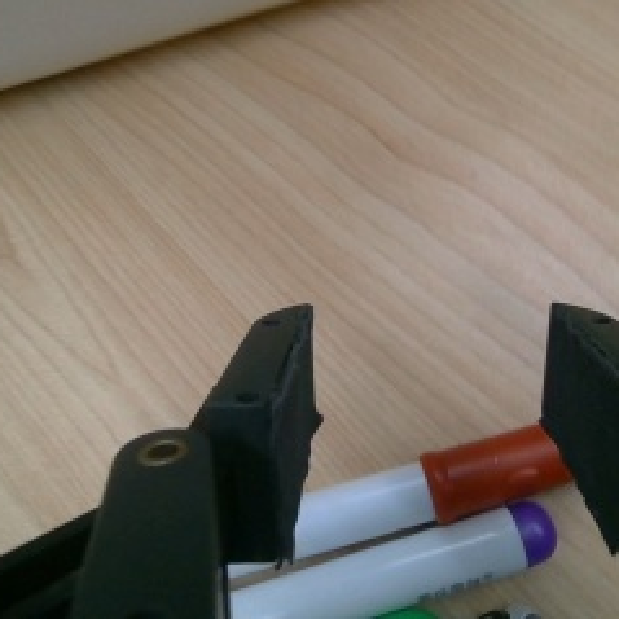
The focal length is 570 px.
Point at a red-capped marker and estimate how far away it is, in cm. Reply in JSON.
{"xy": [490, 464], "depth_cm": 13.6}
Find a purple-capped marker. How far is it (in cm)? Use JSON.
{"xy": [446, 558], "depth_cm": 13.0}
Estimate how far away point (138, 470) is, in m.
0.063
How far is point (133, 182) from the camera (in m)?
0.177
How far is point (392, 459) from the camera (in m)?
0.150
